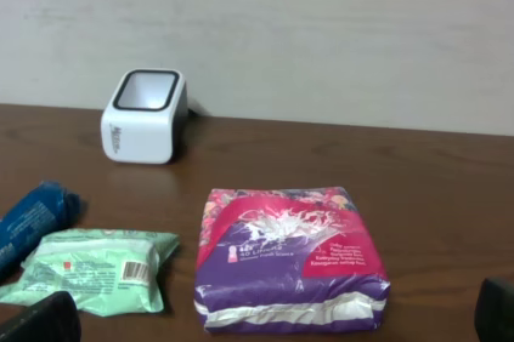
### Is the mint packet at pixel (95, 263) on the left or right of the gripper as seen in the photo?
From what I can see, left.

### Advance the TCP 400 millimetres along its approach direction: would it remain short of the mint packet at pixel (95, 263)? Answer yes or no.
no

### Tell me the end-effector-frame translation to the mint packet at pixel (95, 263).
Shift 133 millimetres left, 113 millimetres down and 173 millimetres forward.

